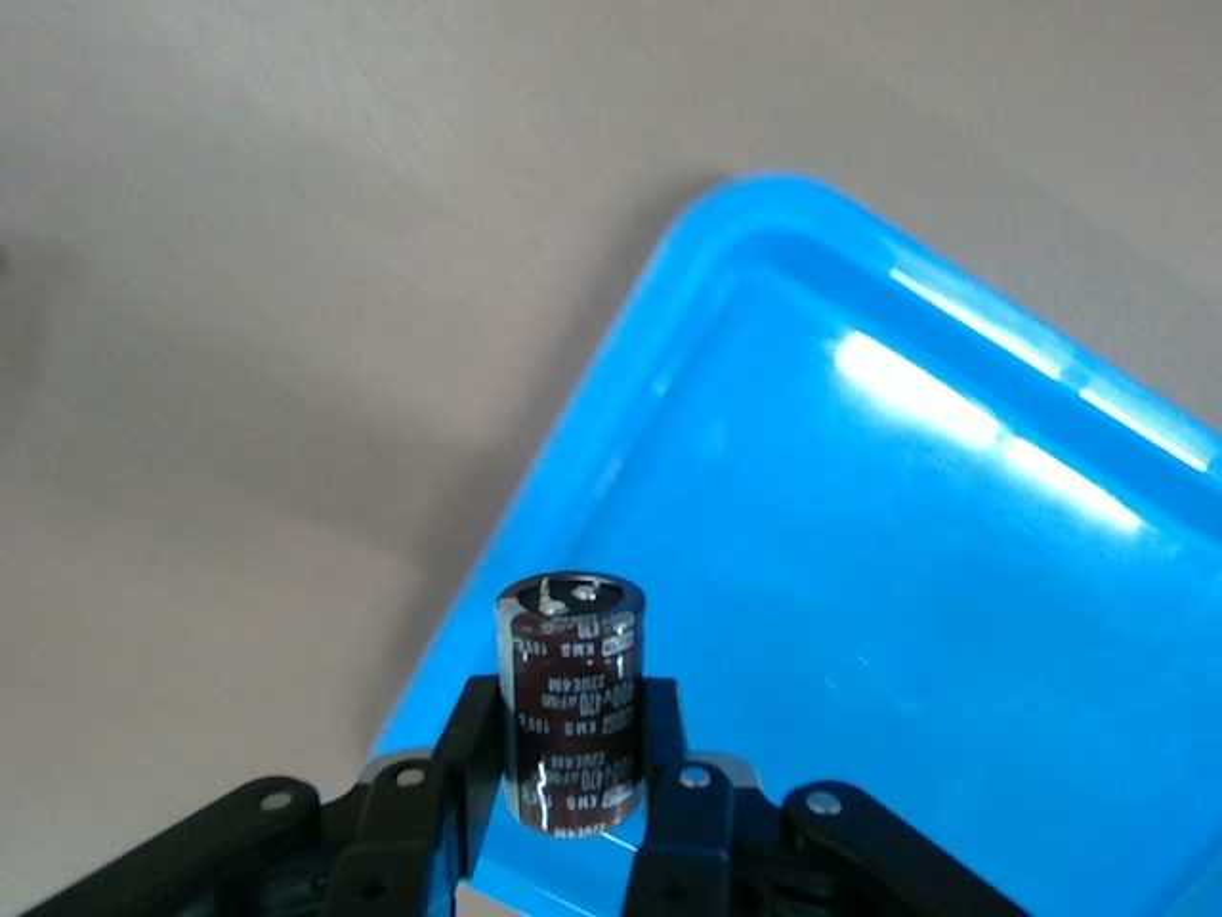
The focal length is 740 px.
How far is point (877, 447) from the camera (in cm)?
25.2
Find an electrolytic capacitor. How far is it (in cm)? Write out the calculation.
Pixel: (571, 669)
Opposite edges: (570, 572), (570, 837)
Size in pixels = 837 - 572 = 265 px
True size ≈ 5.2 cm
Distance from the camera = focal length × true size / size in pixels = 740 × 5.2 / 265 = 14.5 cm
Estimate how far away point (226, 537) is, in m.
0.269
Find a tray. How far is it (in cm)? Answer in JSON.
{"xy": [917, 574], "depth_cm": 26.2}
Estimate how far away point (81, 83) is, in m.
0.236
